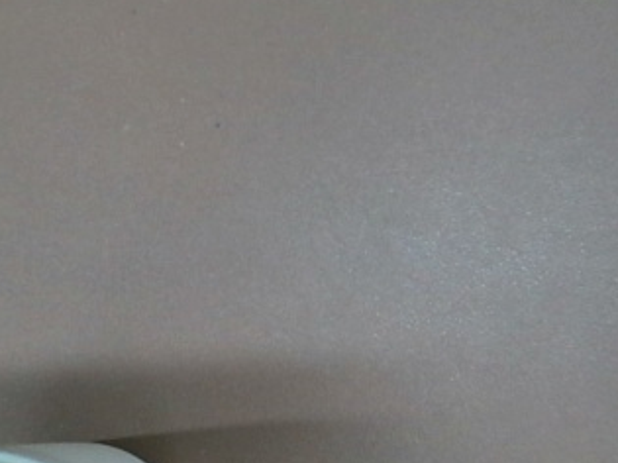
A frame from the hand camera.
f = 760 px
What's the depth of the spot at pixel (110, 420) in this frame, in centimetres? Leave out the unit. 20.6
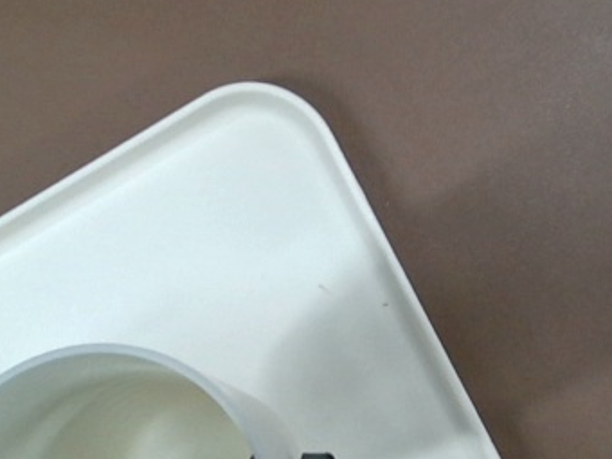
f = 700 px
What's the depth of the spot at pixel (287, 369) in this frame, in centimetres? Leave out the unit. 25.2
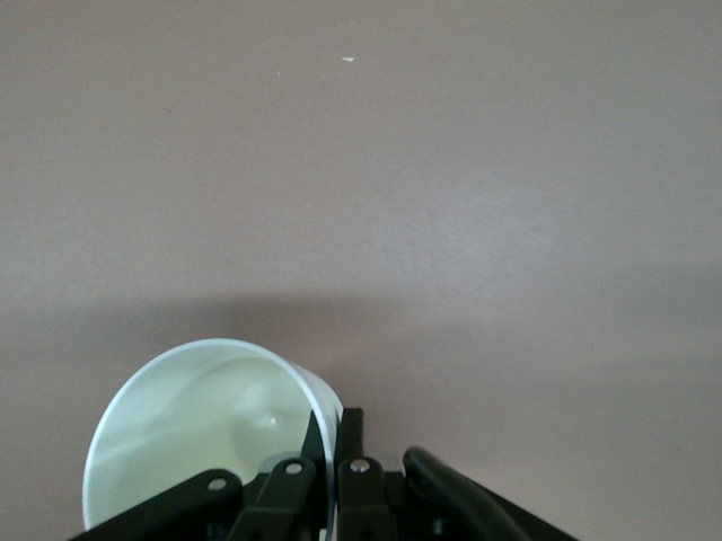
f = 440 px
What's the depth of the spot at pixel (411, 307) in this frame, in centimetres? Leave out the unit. 23.9
